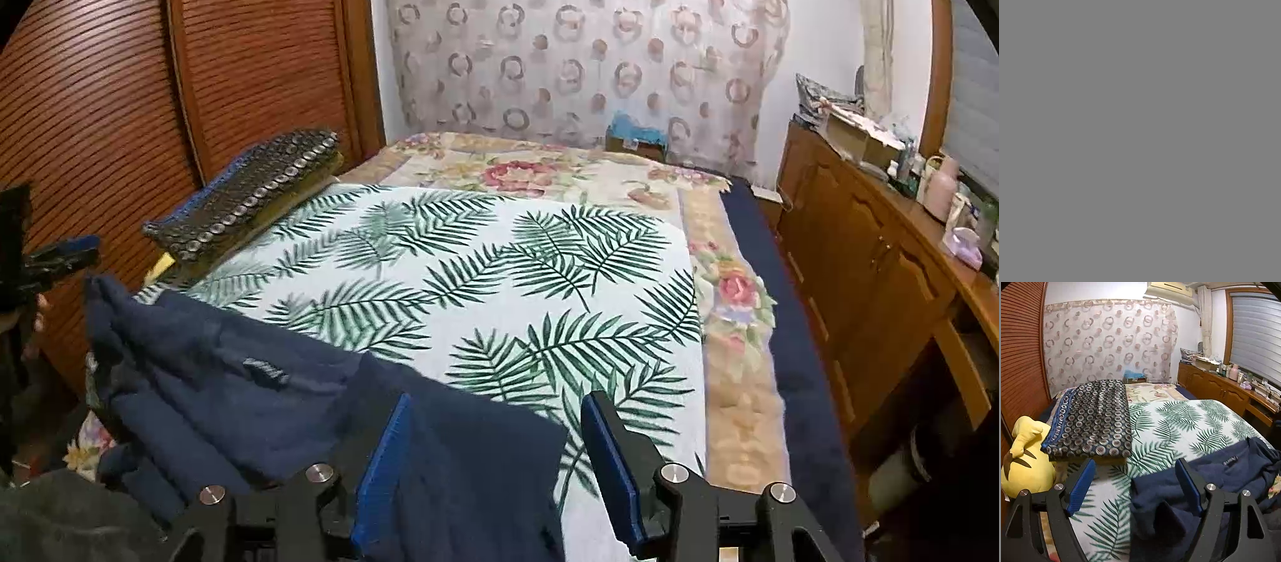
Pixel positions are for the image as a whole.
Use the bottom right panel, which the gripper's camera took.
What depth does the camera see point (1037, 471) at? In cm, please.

34.4

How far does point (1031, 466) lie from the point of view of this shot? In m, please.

0.337

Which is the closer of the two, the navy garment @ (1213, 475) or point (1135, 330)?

navy garment @ (1213, 475)

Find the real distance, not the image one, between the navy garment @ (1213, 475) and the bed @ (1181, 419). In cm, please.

24.1

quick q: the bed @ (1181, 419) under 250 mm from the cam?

no

